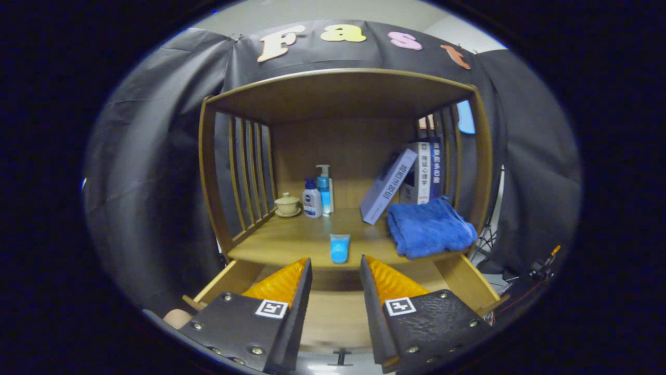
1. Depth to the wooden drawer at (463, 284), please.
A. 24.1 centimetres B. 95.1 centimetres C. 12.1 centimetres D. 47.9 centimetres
A. 24.1 centimetres
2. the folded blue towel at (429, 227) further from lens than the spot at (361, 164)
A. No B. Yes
A. No
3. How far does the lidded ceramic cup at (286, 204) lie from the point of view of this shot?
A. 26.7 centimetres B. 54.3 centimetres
B. 54.3 centimetres
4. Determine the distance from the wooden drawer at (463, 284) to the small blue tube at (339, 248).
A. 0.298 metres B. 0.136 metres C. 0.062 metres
A. 0.298 metres
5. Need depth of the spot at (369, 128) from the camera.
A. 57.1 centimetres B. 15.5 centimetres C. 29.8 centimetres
A. 57.1 centimetres
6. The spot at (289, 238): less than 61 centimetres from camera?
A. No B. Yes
B. Yes
